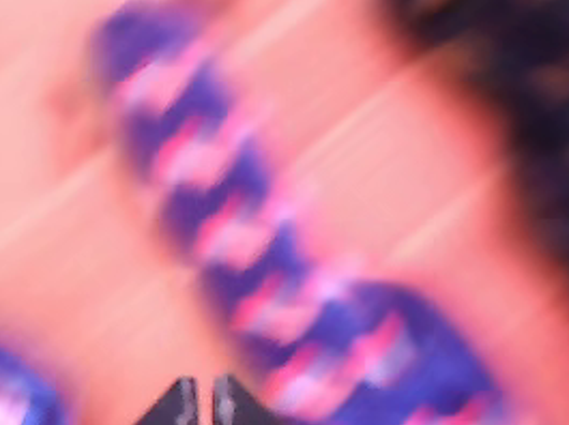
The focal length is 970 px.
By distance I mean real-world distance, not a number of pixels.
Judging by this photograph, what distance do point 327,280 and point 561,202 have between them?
80mm

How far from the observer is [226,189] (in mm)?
325

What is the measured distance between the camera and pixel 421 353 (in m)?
0.317

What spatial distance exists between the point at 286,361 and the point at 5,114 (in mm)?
131

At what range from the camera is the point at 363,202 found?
0.346 m

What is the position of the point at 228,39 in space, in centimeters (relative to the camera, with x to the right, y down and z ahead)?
(-2.0, -6.3, 35.3)

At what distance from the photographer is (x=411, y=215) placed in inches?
13.68

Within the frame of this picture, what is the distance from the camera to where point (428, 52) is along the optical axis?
364 millimetres

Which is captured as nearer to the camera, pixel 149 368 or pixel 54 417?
pixel 54 417

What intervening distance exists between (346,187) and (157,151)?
68 millimetres

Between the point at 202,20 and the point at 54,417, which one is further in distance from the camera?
the point at 202,20

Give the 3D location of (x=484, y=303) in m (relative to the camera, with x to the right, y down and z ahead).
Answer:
(0.068, 0.031, 0.343)

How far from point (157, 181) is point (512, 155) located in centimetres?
12.2

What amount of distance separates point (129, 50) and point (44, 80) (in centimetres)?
3.6

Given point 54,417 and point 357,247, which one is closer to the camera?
point 54,417

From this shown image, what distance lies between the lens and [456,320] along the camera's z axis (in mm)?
339

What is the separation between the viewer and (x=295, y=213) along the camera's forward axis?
0.339 meters

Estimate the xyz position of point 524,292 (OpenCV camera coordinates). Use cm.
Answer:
(8.2, 2.8, 34.6)

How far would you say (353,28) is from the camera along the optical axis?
36.3cm

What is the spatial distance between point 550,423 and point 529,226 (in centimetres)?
6.7

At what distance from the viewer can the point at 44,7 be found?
1.142ft
